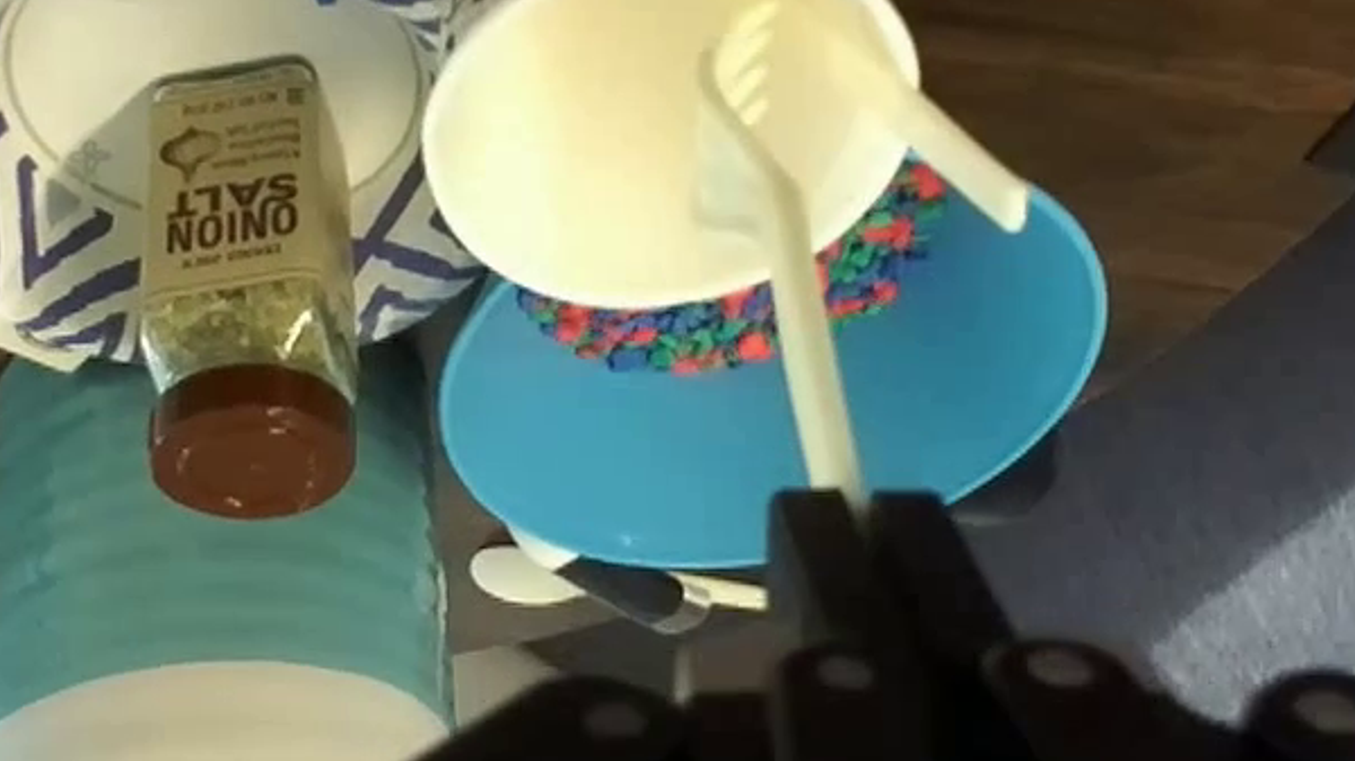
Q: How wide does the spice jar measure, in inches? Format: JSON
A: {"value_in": 1.9}
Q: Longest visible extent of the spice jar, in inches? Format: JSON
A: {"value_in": 4.5}
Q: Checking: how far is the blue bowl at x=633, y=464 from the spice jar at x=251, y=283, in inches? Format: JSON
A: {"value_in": 6.6}
